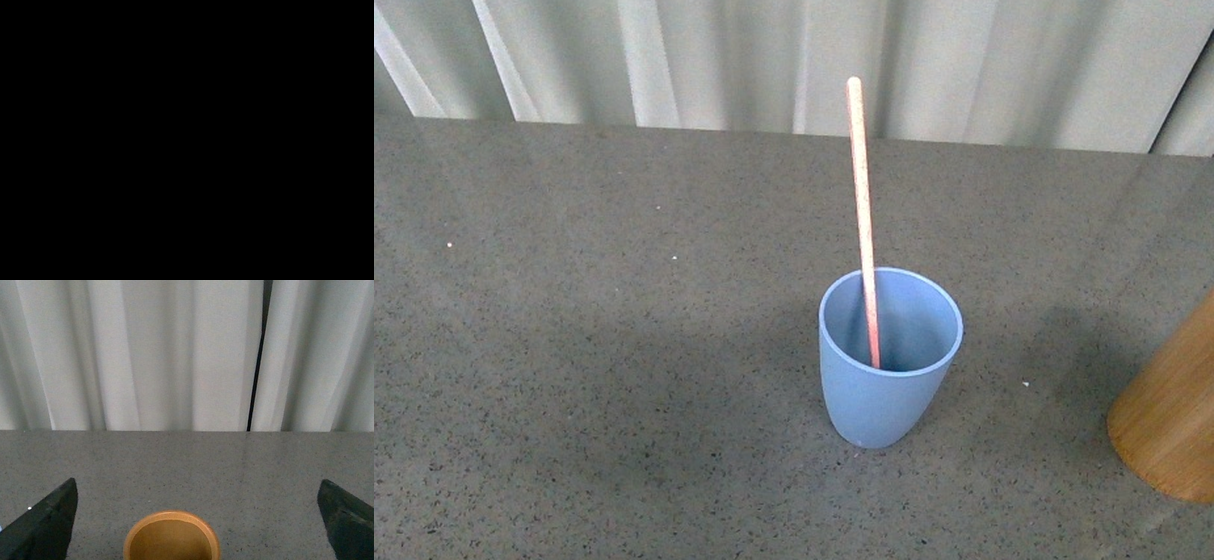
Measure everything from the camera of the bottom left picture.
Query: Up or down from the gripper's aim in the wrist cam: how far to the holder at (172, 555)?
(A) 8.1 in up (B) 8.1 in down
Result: B
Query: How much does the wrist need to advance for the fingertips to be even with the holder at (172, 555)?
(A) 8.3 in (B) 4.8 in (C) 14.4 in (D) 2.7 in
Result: B
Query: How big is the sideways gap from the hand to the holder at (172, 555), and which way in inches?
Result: 0.1 in left
